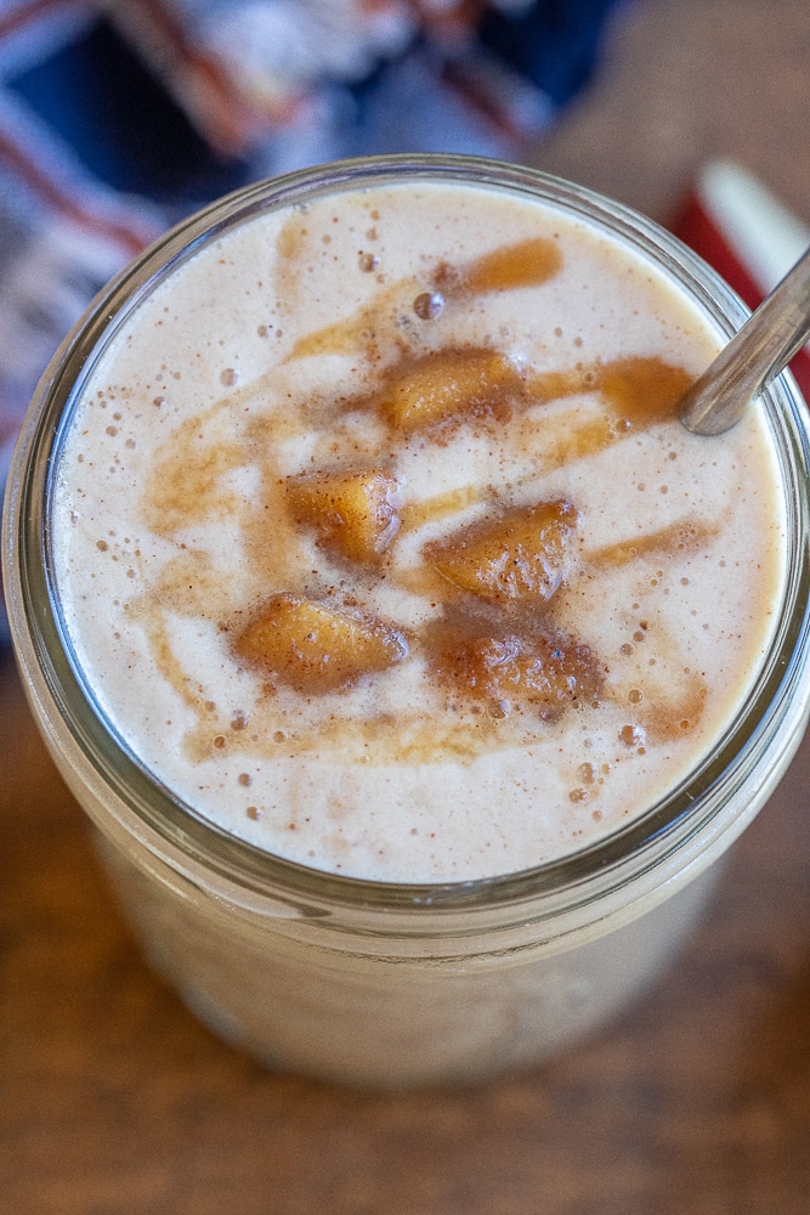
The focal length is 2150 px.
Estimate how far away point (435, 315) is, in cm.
22.6
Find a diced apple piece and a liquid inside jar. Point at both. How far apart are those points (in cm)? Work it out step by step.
Diced apple piece: at (318, 644), depth ≈ 21.1 cm
Liquid inside jar: at (417, 536), depth ≈ 21.8 cm
Difference in the image plane ≈ 1.5 cm
Depth difference = 21.8 - 21.1 = 0.7 cm
Distance = √(difference in the image plane² + depth difference²) = √(1.5² + 0.7²) = 1.7 cm
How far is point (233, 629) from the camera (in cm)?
21.5
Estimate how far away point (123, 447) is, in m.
0.222
